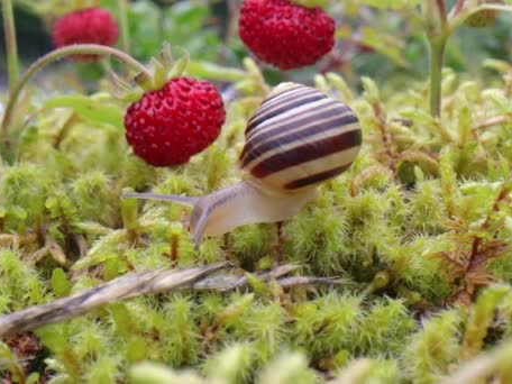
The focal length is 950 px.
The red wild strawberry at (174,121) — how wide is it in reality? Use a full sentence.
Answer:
Width-wise, the red wild strawberry at (174,121) comes in at 1.5 centimeters.
